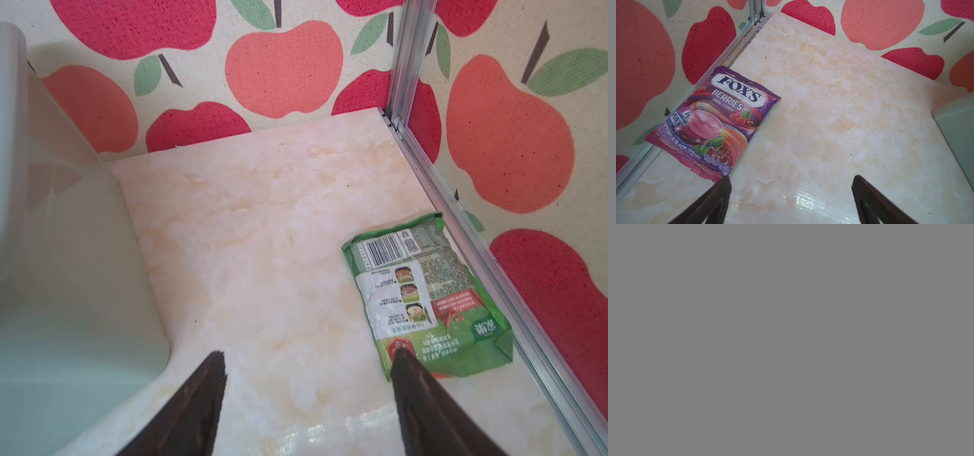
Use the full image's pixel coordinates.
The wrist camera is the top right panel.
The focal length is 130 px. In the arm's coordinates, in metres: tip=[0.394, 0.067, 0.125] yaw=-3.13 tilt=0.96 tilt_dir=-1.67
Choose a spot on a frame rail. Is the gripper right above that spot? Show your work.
Frame rail: pixel (645, 155)
Where the gripper would land: (779, 181)
Gap right in the picture ≈ -0.194 m
Gap up in the picture ≈ 0.032 m
Picture right, in the arm's axes = (cos(yaw), sin(yaw)) = (cos(-3.13), sin(-3.13)) = (-1.000, -0.012)
Picture up, in the arm's axes = (-sin(yaw), cos(yaw)) = (0.012, -1.000)
Move = gap right × picture right + gap up × picture up = -0.194 × (-1.000, -0.012) + 0.032 × (0.012, -1.000) = (0.194, -0.030) m
New position = tip + move = (0.394, 0.067) + (0.194, -0.030) = (0.588, 0.037) m
Length of the move = √(0.194² + (-0.030)²) = 0.196 m
Lined up (within 0.02 m)? 0.196 ≥ 0.02, so no
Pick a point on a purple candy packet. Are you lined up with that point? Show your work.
Purple candy packet: pixel (716, 120)
Where the gripper would land: (779, 181)
Gap right in the picture ≈ -0.098 m
Gap up in the picture ≈ 0.075 m
Picture right, in the arm's axes = (cos(yaw), sin(yaw)) = (cos(-3.13), sin(-3.13)) = (-1.000, -0.012)
Picture up, in the arm's axes = (-sin(yaw), cos(yaw)) = (0.012, -1.000)
Move = gap right × picture right + gap up × picture up = -0.098 × (-1.000, -0.012) + 0.075 × (0.012, -1.000) = (0.099, -0.074) m
New position = tip + move = (0.394, 0.067) + (0.099, -0.074) = (0.493, -0.007) m
Length of the move = √(0.099² + (-0.074)²) = 0.124 m
Lined up (within 0.02 m)? 0.124 ≥ 0.02, so no
